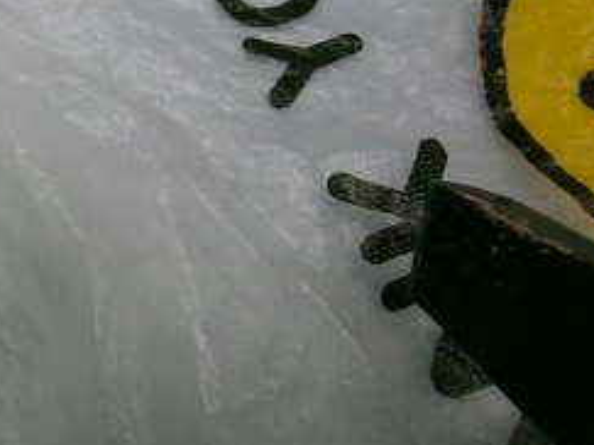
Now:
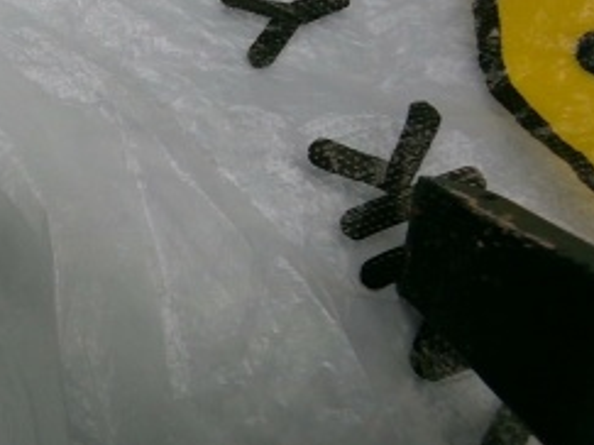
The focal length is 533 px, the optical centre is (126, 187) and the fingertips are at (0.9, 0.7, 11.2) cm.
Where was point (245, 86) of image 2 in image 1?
[267, 126]
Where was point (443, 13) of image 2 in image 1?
[451, 55]
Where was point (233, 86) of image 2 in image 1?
[255, 126]
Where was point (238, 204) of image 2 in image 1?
[262, 233]
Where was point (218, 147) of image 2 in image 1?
[243, 182]
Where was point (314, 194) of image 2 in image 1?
[333, 223]
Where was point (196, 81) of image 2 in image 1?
[222, 122]
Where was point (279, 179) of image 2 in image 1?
[300, 210]
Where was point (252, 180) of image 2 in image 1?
[275, 212]
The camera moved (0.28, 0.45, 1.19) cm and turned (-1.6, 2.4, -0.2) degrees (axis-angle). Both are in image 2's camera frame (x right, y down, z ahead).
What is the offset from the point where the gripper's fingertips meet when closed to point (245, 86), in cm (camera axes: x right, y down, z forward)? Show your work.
Same point in image 1: (267, 126)
Lens distortion: small
Without the rotation = (267, 126) rotated by (1.6, -2.4, 0.2) degrees = (244, 112)
Shift in y = 112 − 86 = 26 px
Pixels from centre = 112 − 187 = -75 px
Depth = (focal length × move down − pixels from centre × move ahead) / shift = (533 × 0.45 − (-75) × 1.19) / 26 = (239.85 − (-89.25)) / 26 = 329.1 / 26 = 12.7 cm
Right of the camera = (x − centre x) × depth / focal length = (245 − 126) × 12.7 / 533 = 2.8 cm
Down from the camera = (y − centre y) × depth / focal length = (86 − 187) × 12.7 / 533 = -2.4 cm
From the fingertips = (right, down, depth) − fingertips = (2.8, -2.4, 12.7) − (0.9, 0.7, 11.2) = (1.9, -3.1, 1.5) cm
Between the fingers? no
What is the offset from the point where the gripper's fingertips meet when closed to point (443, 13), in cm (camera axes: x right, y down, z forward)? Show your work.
Same point in image 1: (451, 55)
Lens distortion: small
Without the rotation = (451, 55) rotated by (1.6, -2.4, 0.2) degrees = (424, 44)
Shift in y = 44 − 13 = 31 px
Pixels from centre = 44 − 187 = -143 px
Depth = (focal length × move down − pixels from centre × move ahead) / shift = (533 × 0.45 − (-143) × 1.19) / 31 = (239.85 − (-170.17)) / 31 = 410.02 / 31 = 13.2 cm
Right of the camera = (x − centre x) × depth / focal length = (443 − 126) × 13.2 / 533 = 7.9 cm
Down from the camera = (y − centre y) × depth / focal length = (13 − 187) × 13.2 / 533 = -4.3 cm
From the fingertips = (right, down, depth) − fingertips = (7.9, -4.3, 13.2) − (0.9, 0.7, 11.2) = (7.0, -5.0, 2.0) cm
Between the fingers? no
